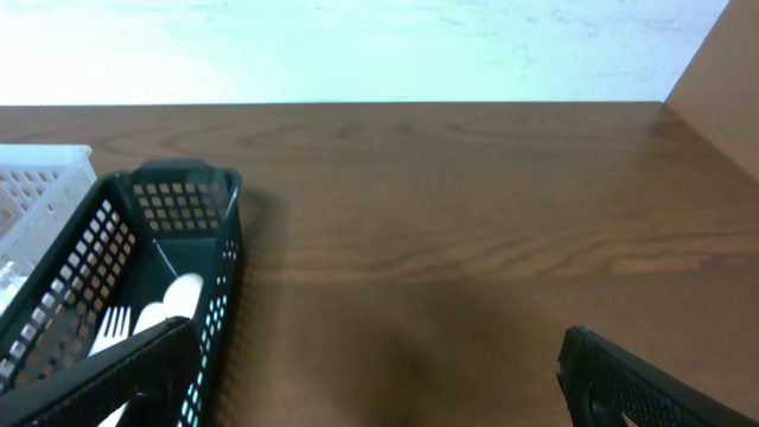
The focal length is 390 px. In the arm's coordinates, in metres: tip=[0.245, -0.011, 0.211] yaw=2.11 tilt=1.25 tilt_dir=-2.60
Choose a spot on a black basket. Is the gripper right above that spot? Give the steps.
Black basket: at (151, 230)
Spot straight below the gripper: below the image
Gap right in the image: about -0.235 m
Gap up in the image: about 0.225 m
Image right, in the arm's axes = (cos(yaw), sin(yaw)) = (cos(2.11), sin(2.11)) = (-0.513, 0.858)
Image up, in the arm's axes = (-sin(yaw), cos(yaw)) = (-0.858, -0.513)
Move = gap right * image right + gap up * image up = -0.235 * (-0.513, 0.858) + 0.225 * (-0.858, -0.513) = (-0.072, -0.317) m
Target = tip + move = (0.245, -0.011) + (-0.072, -0.317) = (0.173, -0.328) m
Length of the move = sqrt((-0.072)^2 + (-0.317)^2) = 0.325 m
Lined up (within 0.02 m)? 0.325 >= 0.02, so no
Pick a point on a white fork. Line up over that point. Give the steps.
White fork: at (114, 330)
Spot straight below the gripper: below the image
Gap right in the image: about -0.225 m
Gap up in the image: about 0.119 m
Image right, in the arm's axes = (cos(yaw), sin(yaw)) = (cos(2.11), sin(2.11)) = (-0.513, 0.858)
Image up, in the arm's axes = (-sin(yaw), cos(yaw)) = (-0.858, -0.513)
Move = gap right * image right + gap up * image up = -0.225 * (-0.513, 0.858) + 0.119 * (-0.858, -0.513) = (0.013, -0.254) m
Target = tip + move = (0.245, -0.011) + (0.013, -0.254) = (0.258, -0.265) m
Length of the move = sqrt(0.013^2 + (-0.254)^2) = 0.254 m
Lined up before the move (within 0.02 m)? 0.254 >= 0.02, so no
